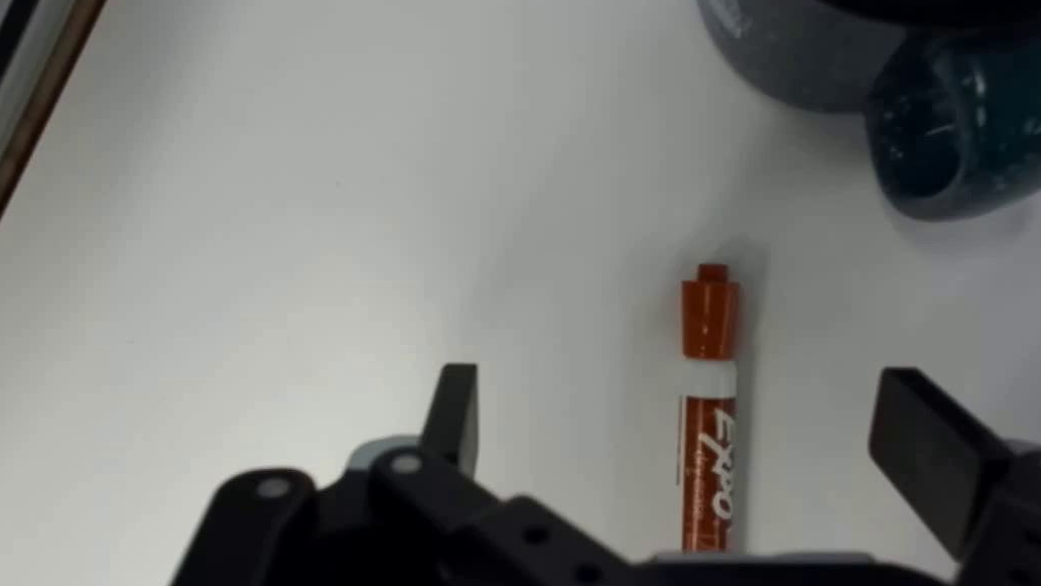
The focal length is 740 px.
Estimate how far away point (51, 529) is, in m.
0.282
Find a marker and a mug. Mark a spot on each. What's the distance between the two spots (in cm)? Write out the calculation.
Marker: pixel (710, 293), depth ≈ 22.7 cm
Mug: pixel (974, 74), depth ≈ 14.6 cm
Difference in the image plane ≈ 5.3 cm
Depth difference = 22.7 − 14.6 = 8.1 cm
Straight-line distance = √(difference in the image plane² + depth difference²) = √(5.3² + 8.1²) = 9.7 cm
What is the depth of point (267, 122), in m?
0.260
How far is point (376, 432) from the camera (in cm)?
25.8
